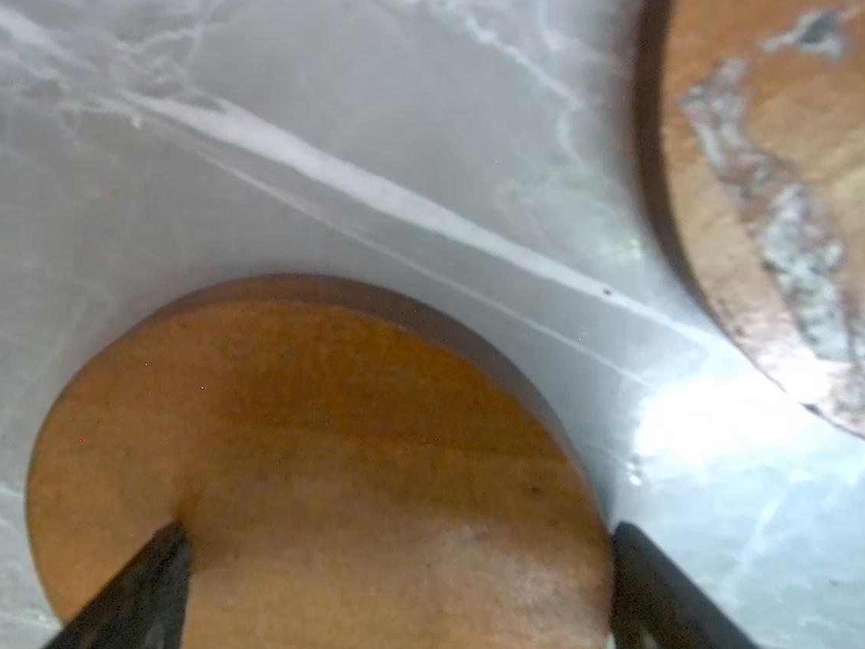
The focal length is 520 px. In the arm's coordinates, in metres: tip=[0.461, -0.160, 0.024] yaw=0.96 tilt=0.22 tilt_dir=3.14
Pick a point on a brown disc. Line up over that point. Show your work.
Brown disc: pixel (383, 508)
Going straight down, the gripper lands at: (394, 559)
Offset right in the picture ≈ -0.001 m
Offset up in the picture ≈ 0.012 m
Picture right, in the arm's axes = (cos(yaw), sin(yaw)) = (cos(0.96), sin(0.96)) = (0.574, 0.819)
Picture up, in the arm's axes = (-sin(yaw), cos(yaw)) = (-0.819, 0.574)
Move = offset right × picture right + offset up × picture up = -0.001 × (0.574, 0.819) + 0.012 × (-0.819, 0.574) = (-0.010, 0.006) m
Goal = tip + move = (0.461, -0.160) + (-0.010, 0.006) = (0.451, -0.154) m
Distance to move = √((-0.010)² + 0.006²) = 0.012 m
Lined up before moving (within 0.02 m)? 0.012 < 0.02, so yes
